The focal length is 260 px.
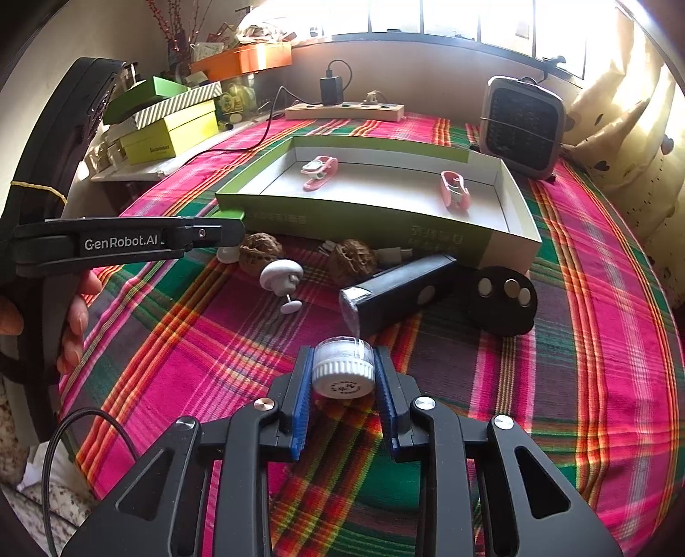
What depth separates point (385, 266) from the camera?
0.523 ft

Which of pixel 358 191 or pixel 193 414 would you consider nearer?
pixel 193 414

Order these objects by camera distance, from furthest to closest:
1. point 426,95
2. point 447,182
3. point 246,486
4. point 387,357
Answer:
point 426,95 → point 447,182 → point 387,357 → point 246,486

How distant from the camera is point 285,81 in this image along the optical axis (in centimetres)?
57.7

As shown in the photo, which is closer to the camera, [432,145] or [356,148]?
[432,145]

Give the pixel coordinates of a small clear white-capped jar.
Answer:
(342, 364)

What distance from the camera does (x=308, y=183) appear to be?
9.61 inches

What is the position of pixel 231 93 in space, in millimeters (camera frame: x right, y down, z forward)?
(-287, -513, 514)

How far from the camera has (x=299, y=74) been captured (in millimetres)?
560

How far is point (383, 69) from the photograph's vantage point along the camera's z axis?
486 mm

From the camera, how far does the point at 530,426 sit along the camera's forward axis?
9.3 centimetres

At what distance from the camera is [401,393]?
0.083 metres

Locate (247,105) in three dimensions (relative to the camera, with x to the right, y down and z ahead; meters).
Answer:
(-0.240, -0.472, 0.532)

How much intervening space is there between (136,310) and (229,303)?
0.285 feet

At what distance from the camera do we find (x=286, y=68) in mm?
543

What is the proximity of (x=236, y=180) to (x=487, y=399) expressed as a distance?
23.8 cm

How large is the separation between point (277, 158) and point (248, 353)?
0.696 ft

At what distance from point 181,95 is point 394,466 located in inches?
25.30
